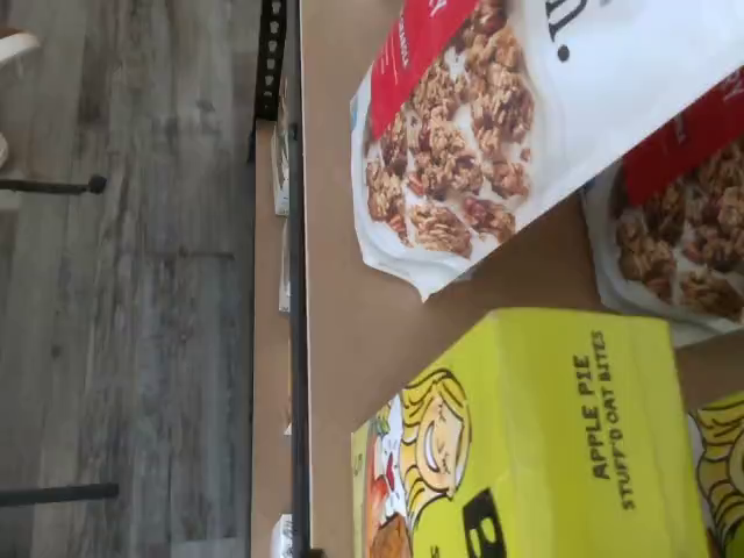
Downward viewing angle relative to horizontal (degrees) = 63°
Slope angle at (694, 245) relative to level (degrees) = 81°
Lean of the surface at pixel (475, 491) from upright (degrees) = 5°
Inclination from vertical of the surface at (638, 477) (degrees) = 89°
